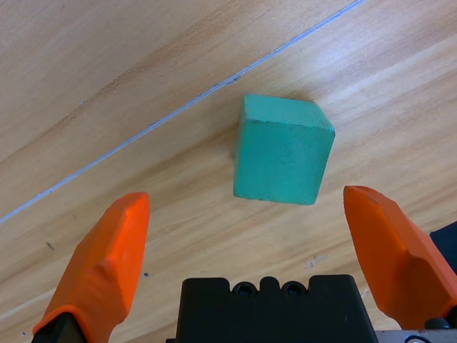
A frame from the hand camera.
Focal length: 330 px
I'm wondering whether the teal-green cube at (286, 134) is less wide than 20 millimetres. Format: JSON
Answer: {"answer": false}
